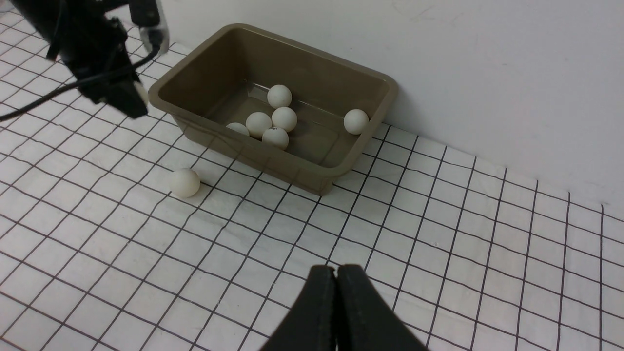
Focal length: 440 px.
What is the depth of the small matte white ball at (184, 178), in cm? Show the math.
Real size ≈ 3.9 cm
Opposite edges: (184, 168), (184, 197)
Size in the image = 197 − 168 = 29 px
Depth = focal length × real size / size in the image = 440 × 3.9 / 29 = 59.2 cm
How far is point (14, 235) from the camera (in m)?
0.558
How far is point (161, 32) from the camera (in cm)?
47.4
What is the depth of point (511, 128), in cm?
64.0
